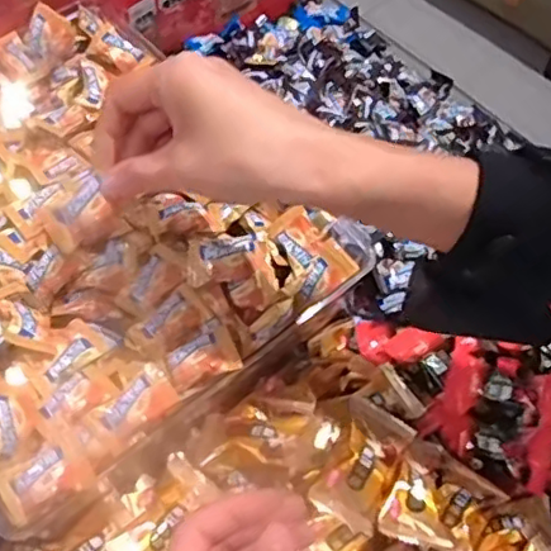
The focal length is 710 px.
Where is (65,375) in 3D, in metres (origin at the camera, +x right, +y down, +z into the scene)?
(-0.111, 0.052, 0.369)

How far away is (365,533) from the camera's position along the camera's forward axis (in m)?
0.377

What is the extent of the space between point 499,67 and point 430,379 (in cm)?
200.2

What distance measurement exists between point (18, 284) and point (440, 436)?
26.6 centimetres

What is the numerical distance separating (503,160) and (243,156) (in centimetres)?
10.9

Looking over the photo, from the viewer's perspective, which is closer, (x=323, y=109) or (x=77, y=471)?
(x=77, y=471)

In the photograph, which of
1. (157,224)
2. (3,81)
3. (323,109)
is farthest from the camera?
(323,109)

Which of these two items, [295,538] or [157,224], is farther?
[157,224]

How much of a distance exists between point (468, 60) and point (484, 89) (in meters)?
0.108

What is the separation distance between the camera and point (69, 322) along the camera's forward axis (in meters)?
0.388

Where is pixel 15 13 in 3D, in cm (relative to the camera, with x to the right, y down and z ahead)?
(-18.1, -18.3, 47.4)

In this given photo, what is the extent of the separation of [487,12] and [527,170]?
81.67 inches

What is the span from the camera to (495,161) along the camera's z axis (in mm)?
300

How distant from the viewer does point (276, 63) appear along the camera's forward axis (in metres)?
0.615

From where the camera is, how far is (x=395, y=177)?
11.33 inches

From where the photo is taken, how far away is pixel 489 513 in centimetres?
41.1

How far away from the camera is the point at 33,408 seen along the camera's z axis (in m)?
0.355

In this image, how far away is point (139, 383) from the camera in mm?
363

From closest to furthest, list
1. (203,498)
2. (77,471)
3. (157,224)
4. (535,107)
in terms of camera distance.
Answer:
(77,471)
(203,498)
(157,224)
(535,107)

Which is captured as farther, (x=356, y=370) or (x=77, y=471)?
(x=356, y=370)

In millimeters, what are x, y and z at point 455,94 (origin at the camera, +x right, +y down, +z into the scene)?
(168, -170, 662)

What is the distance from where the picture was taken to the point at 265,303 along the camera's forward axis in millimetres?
397

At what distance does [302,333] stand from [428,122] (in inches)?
9.39
